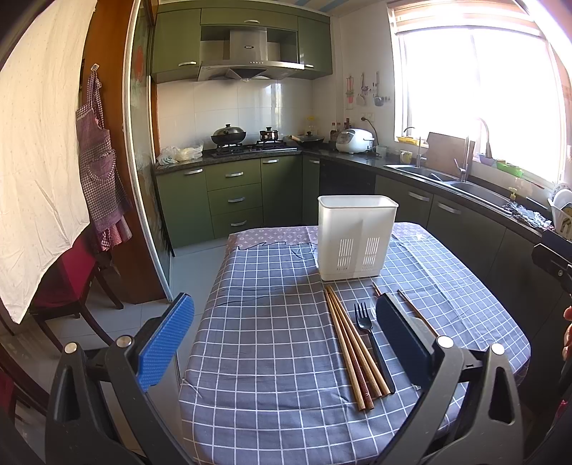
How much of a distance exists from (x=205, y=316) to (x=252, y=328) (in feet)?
0.301

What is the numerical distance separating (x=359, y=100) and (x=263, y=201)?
4.422 feet

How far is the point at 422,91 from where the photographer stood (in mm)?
1213

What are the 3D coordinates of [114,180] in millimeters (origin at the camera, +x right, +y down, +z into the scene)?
(-886, -284, 874)

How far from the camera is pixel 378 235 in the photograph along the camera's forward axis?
0.382 metres

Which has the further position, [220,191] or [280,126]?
[280,126]

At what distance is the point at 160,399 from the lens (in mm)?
695

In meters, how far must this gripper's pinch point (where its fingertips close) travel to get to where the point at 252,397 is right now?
0.197

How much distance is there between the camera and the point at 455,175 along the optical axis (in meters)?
1.055

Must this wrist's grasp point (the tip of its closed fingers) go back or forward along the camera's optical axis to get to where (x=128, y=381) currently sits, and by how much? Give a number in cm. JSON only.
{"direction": "back", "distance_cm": 8.5}

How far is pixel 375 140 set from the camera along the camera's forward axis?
1727 millimetres

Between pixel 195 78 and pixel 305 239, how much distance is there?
6.850 ft

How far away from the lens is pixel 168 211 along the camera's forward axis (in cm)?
162.0

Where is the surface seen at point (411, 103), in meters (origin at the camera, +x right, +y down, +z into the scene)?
(1.055, -1.085, 1.354)

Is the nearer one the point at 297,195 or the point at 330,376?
the point at 330,376

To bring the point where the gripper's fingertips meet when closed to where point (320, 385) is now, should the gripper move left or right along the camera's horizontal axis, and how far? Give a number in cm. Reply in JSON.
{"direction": "right", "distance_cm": 4.7}

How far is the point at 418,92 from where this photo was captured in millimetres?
1250

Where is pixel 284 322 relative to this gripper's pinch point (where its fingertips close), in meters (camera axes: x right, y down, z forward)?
(0.001, 0.108, 0.210)

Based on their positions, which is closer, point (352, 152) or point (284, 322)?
point (284, 322)

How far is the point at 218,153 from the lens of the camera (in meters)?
1.802

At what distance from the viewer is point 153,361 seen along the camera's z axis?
6.7 centimetres

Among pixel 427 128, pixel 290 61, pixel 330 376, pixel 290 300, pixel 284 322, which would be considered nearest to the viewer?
pixel 330 376

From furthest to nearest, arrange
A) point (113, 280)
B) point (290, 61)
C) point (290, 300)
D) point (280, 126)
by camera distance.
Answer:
point (280, 126) > point (290, 61) > point (113, 280) > point (290, 300)

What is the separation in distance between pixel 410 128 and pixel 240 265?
176.5 cm

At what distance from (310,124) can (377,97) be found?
3.109 feet

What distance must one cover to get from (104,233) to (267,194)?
4.480 feet

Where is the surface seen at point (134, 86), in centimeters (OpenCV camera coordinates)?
(-92.1, -90.8, 88.2)
